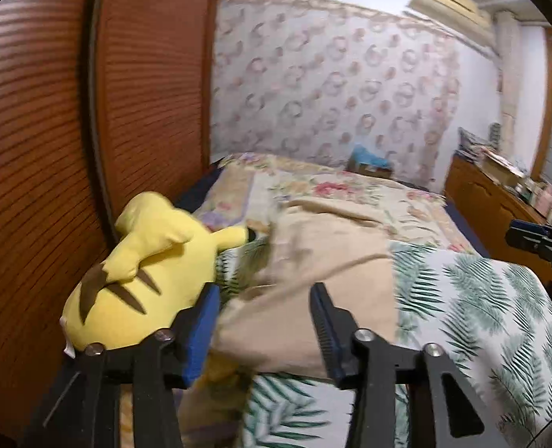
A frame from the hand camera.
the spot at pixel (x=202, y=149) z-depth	1066 millimeters
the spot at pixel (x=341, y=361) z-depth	67 millimeters
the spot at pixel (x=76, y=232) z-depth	417 millimeters
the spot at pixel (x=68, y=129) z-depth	333 millimeters
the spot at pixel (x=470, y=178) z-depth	1537 millimeters
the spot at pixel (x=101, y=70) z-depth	350 millimeters
